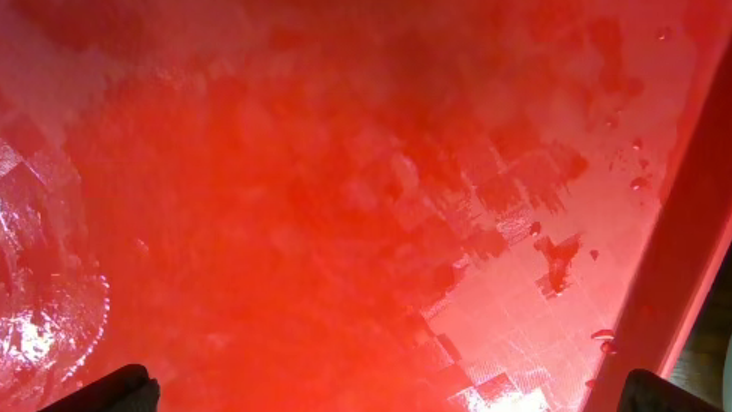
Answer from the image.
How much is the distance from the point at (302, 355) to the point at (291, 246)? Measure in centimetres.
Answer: My estimate is 4.2 cm.
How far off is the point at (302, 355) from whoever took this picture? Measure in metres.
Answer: It's about 0.175 m away.
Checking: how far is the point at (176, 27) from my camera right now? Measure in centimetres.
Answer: Looks like 14.7 cm.
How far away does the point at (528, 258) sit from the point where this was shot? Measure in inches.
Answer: Roughly 6.2 in.
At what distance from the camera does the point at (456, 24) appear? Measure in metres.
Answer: Somewhere near 0.139 m.
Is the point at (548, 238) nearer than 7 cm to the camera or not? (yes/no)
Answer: No.
